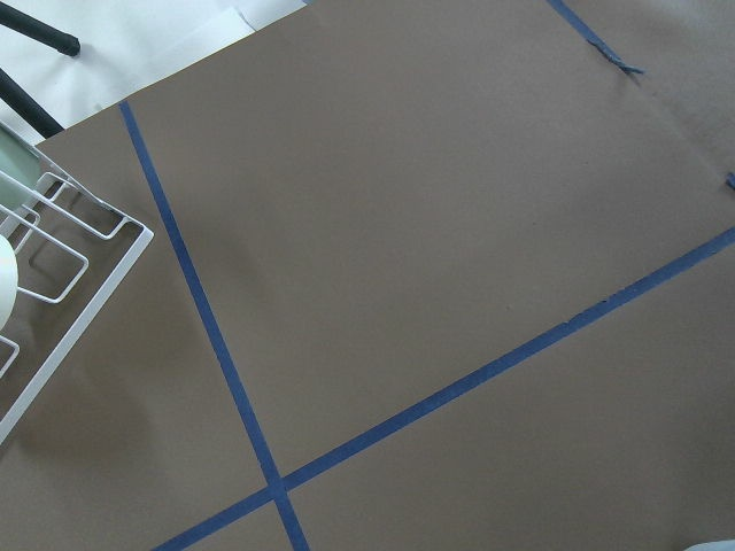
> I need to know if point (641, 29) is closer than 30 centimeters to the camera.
no
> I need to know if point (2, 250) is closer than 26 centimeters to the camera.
no
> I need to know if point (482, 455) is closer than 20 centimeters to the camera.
no
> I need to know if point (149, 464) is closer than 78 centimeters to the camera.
yes
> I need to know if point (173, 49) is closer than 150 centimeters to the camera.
yes
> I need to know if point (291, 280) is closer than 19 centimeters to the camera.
no
